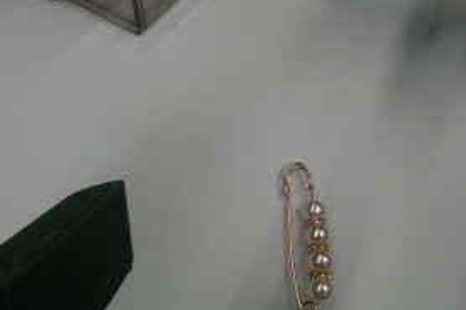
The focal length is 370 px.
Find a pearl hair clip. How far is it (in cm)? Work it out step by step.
Pixel: (317, 235)
Endpoints: (287, 242), (327, 239)
Size in pixels = sqrt((327 - 287)^2 + (242 - 239)^2) = 40 px
Physical size ≈ 2.0 cm
Distance from the camera = focal length * physical size / size in pixels = 370 * 2.0 / 40 = 18.5 cm
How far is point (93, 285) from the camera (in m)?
0.072
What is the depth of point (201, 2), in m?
0.257
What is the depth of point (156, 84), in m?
0.216
